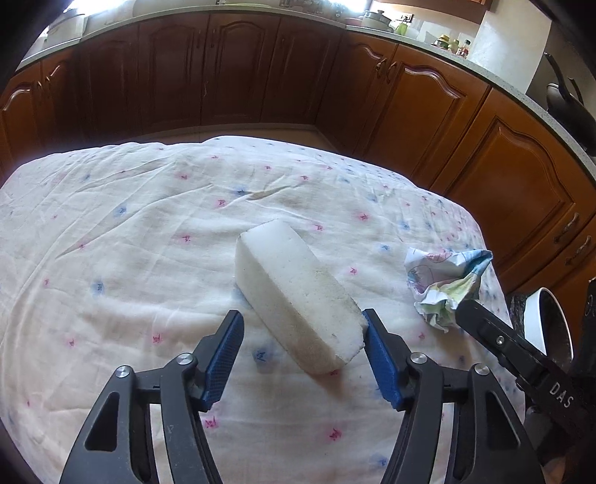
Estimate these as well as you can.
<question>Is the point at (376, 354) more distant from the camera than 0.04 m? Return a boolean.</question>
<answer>true</answer>
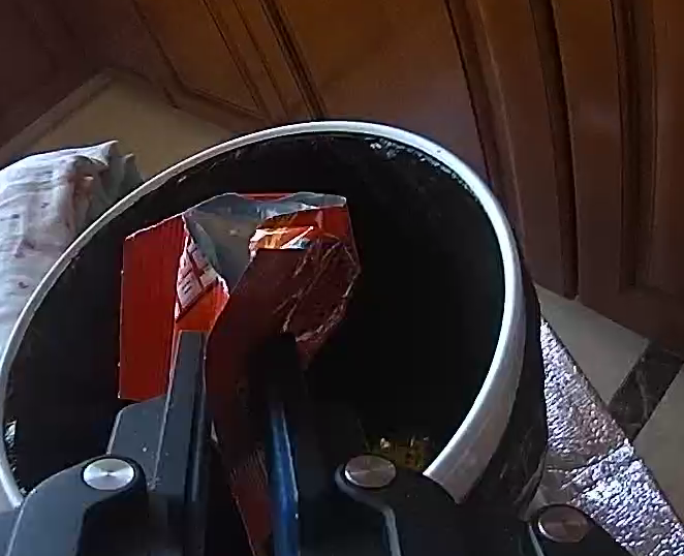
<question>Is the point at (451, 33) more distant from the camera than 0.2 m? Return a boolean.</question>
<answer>true</answer>
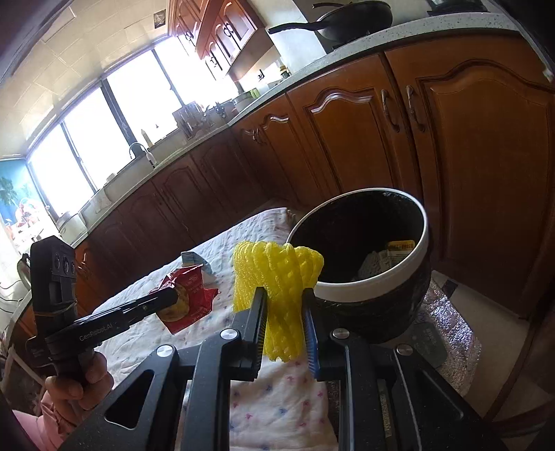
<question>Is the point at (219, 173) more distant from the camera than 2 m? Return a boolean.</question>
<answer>false</answer>
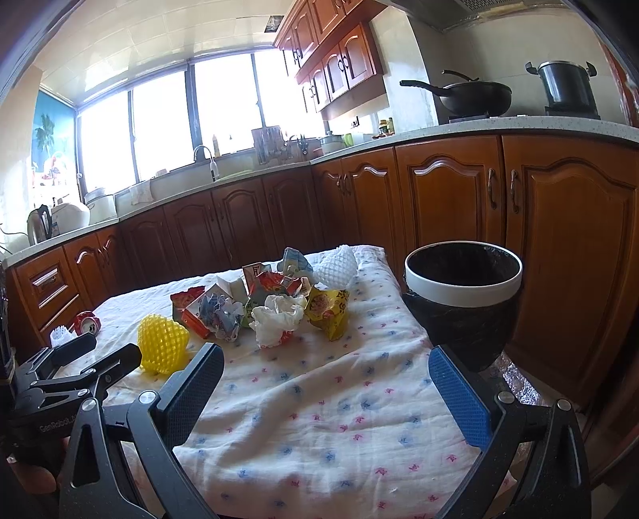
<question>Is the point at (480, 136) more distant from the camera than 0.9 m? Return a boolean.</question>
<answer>false</answer>
